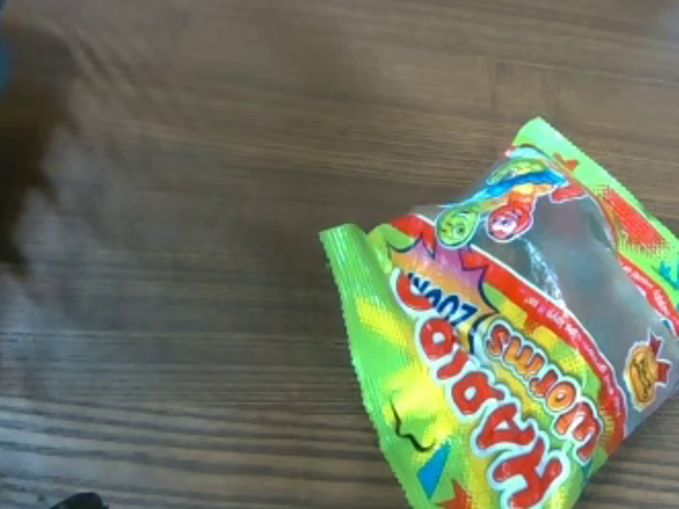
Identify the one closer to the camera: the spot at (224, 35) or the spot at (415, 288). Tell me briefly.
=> The spot at (415, 288), by the look of it.
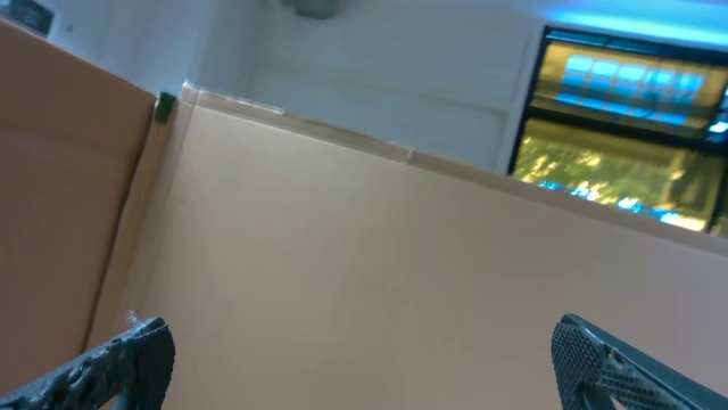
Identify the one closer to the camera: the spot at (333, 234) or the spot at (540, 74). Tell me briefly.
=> The spot at (333, 234), by the look of it.
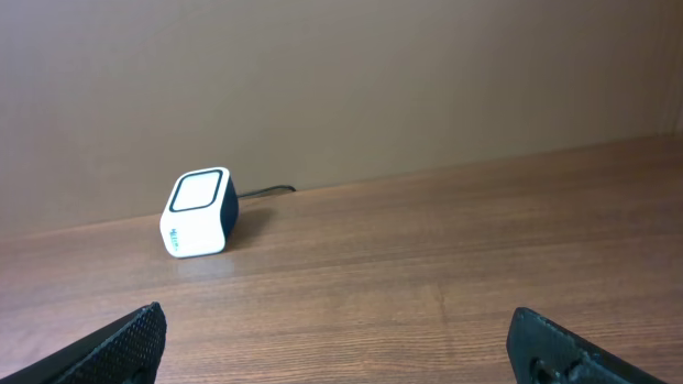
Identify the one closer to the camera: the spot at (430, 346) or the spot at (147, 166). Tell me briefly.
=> The spot at (430, 346), by the look of it.
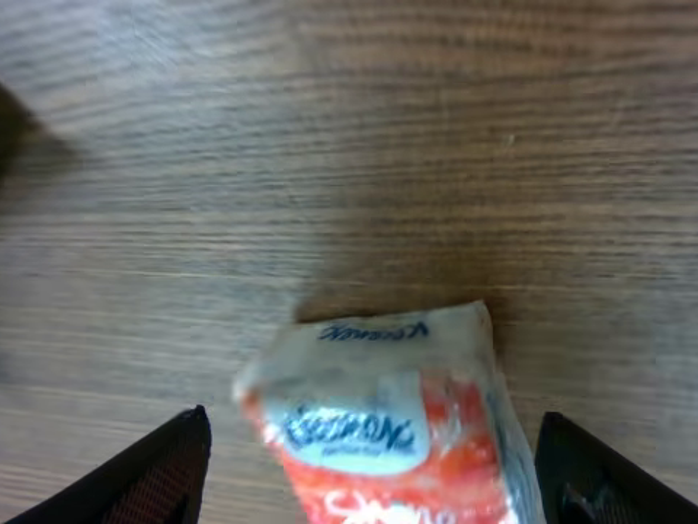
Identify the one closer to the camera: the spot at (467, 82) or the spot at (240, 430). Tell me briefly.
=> The spot at (467, 82), by the look of it.
